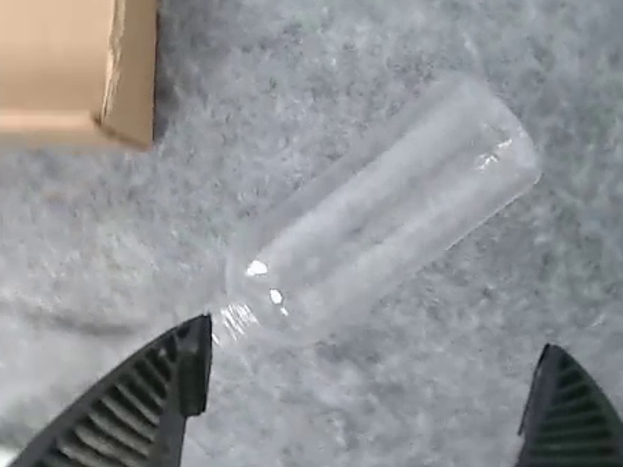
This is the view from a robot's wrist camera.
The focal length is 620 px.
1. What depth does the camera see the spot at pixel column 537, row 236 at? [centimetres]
20.9 cm.
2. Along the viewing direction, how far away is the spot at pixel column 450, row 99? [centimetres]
It's about 21.2 cm away.
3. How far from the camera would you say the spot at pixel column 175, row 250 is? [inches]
I'd estimate 8.4 in.
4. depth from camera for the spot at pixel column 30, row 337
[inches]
Maybe 8.5 in.
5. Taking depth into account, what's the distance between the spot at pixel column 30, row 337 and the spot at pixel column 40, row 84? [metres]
My estimate is 0.090 m.
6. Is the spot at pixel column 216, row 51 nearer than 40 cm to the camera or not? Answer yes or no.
yes
